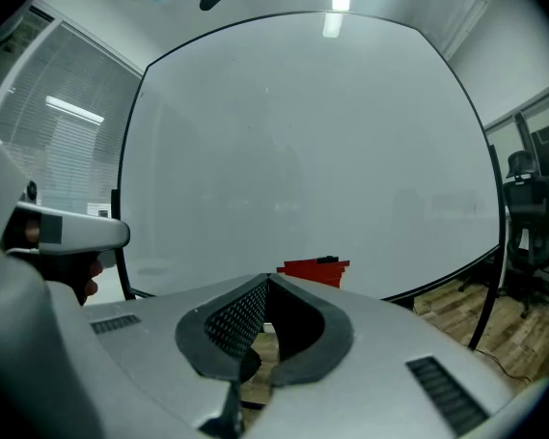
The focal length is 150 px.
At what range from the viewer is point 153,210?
0.266 m

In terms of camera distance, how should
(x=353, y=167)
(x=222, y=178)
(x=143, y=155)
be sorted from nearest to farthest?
(x=353, y=167) → (x=222, y=178) → (x=143, y=155)

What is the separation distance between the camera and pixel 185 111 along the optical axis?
0.805 ft

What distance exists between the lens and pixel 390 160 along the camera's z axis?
0.197m

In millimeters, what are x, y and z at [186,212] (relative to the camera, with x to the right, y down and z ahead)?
(-167, -11, 251)

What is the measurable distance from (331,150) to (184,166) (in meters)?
0.273

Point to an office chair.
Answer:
(525, 218)

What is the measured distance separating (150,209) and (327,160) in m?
0.373

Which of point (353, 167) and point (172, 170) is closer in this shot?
point (353, 167)

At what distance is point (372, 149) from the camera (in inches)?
7.90

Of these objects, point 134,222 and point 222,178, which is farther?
point 134,222

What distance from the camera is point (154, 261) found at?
0.271m

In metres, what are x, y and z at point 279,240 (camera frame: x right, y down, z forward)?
(0.008, 0.033, 0.229)

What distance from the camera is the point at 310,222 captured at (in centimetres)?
22.1

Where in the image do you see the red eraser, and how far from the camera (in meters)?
(316, 270), 0.222 meters

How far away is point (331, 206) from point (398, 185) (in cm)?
12.7

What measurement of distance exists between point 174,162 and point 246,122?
0.564 ft

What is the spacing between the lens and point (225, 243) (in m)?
0.242

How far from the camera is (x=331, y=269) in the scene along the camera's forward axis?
0.219m
